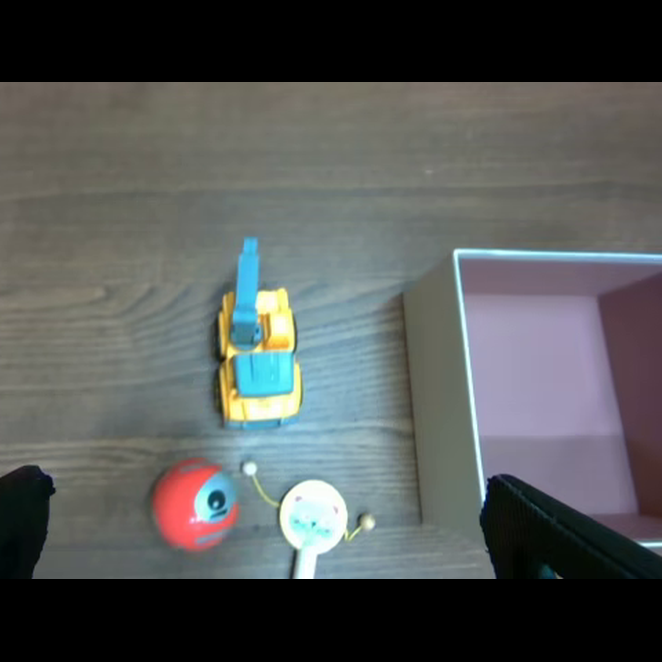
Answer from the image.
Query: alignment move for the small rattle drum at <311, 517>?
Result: 3.2 cm right, 19.7 cm down.
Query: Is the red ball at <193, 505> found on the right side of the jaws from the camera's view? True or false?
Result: False.
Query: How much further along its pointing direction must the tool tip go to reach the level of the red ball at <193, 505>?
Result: Roughly 13.3 cm.
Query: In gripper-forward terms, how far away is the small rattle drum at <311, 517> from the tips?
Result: Roughly 16.6 cm.
